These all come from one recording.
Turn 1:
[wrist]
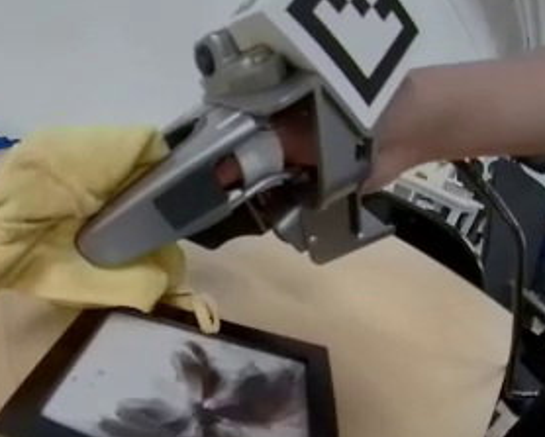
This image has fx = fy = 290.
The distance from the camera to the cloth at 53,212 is 10.4 cm.
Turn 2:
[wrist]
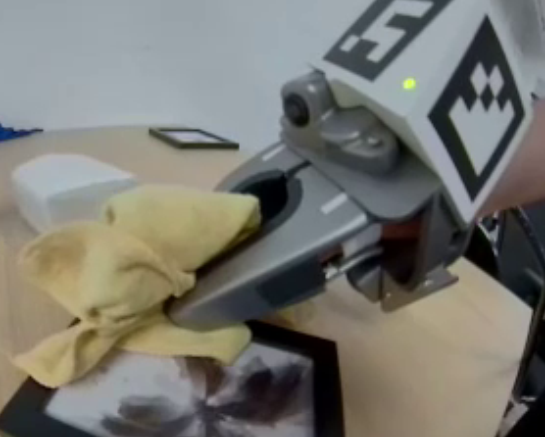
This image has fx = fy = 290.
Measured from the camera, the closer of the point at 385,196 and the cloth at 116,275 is the cloth at 116,275.
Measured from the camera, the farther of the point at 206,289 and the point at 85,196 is the point at 85,196.
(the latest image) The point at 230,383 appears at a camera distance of 13.2 cm.
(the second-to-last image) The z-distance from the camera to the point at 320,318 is 23.6 cm.
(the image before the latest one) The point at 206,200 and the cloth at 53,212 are 6.8 cm apart.
